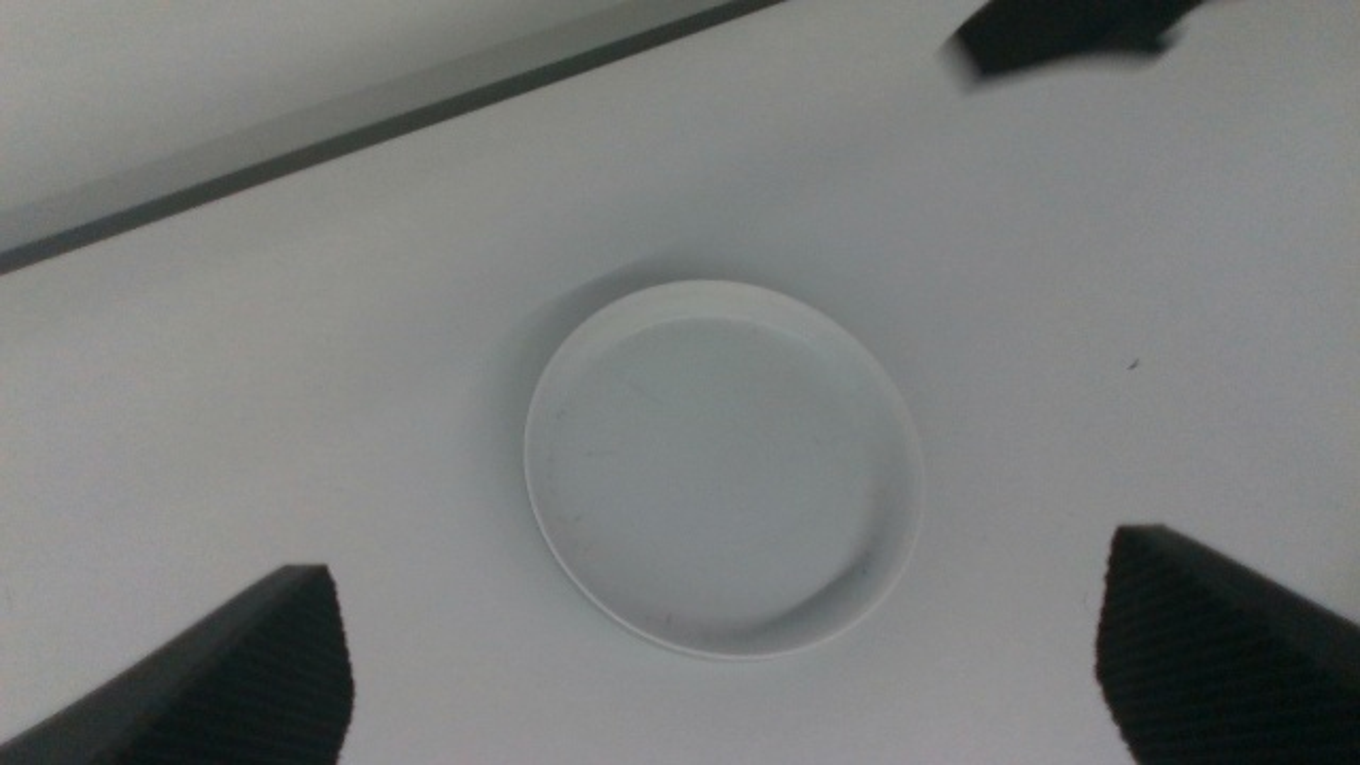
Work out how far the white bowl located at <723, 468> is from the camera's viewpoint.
45.8 centimetres
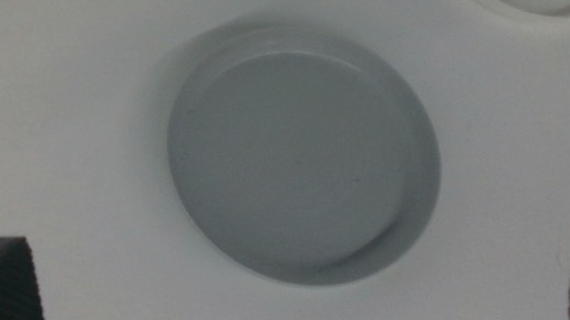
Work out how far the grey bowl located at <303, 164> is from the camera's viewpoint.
45.6 centimetres
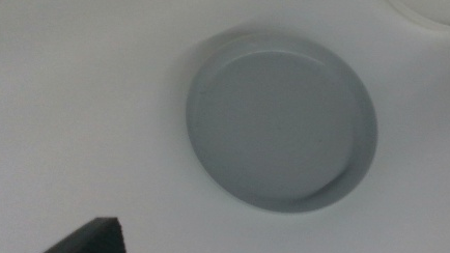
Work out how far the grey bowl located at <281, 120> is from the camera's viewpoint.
45.3 centimetres
